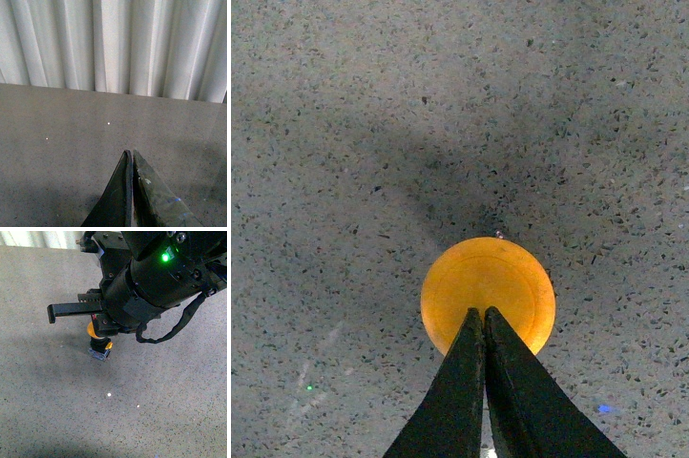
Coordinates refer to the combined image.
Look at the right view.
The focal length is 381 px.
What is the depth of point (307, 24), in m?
0.206
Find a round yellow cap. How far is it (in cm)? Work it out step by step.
Position in the image: (487, 276)
Opposite edges: (421, 295), (555, 295)
Span in the image = 555 - 421 = 134 px
Physical span ≈ 3.7 cm
Distance = focal length · physical span / span in the image = 381 · 3.7 / 134 = 10.5 cm
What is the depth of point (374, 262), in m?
0.191
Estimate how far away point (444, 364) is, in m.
0.076
